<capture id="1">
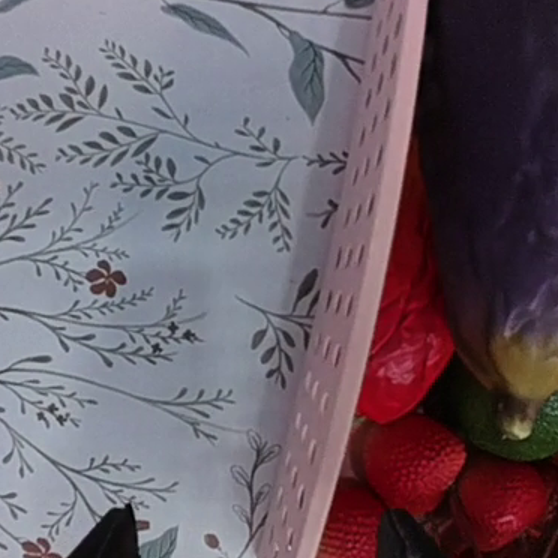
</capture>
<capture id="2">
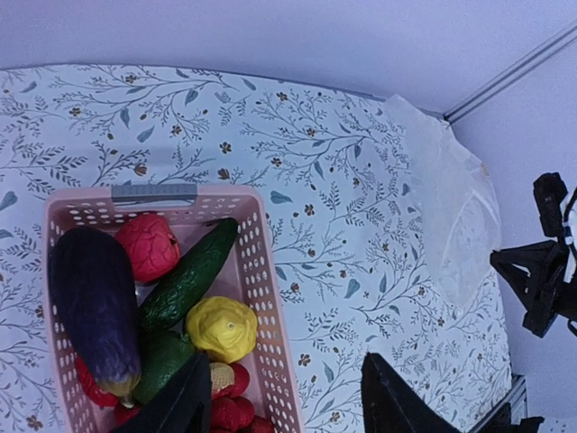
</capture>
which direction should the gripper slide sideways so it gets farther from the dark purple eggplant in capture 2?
right
